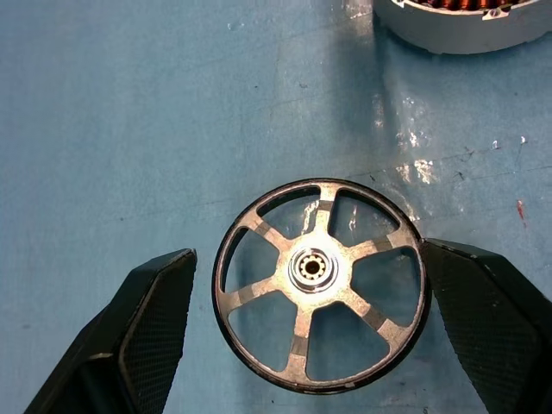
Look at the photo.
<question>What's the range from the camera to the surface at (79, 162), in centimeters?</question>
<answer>22.7 cm</answer>
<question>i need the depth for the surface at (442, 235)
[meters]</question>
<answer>0.140 m</answer>
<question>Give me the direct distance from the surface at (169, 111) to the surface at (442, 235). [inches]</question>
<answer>6.4 in</answer>
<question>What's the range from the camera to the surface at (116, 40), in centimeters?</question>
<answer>23.1 cm</answer>
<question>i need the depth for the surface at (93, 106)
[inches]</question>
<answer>9.1 in</answer>
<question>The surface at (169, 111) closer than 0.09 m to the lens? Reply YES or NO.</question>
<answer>NO</answer>
